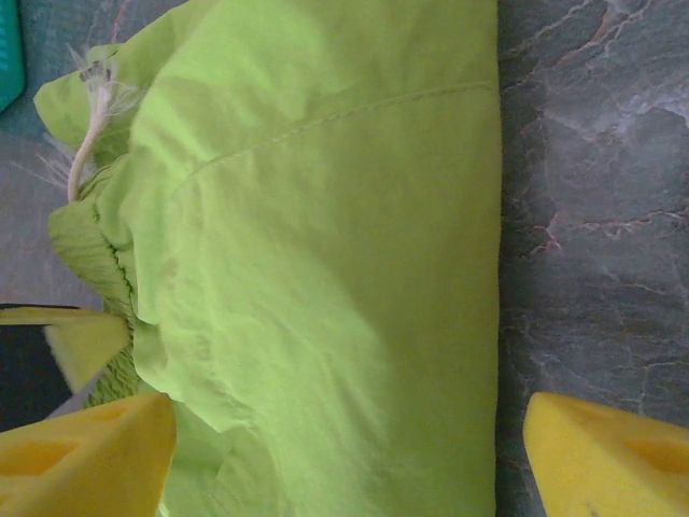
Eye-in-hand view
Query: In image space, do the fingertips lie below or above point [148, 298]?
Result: below
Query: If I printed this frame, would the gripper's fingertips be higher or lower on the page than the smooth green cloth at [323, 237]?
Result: lower
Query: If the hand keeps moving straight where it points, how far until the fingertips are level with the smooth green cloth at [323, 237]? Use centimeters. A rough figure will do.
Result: 3
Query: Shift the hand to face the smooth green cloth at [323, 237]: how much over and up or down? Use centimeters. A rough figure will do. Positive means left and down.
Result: (+1, -3)
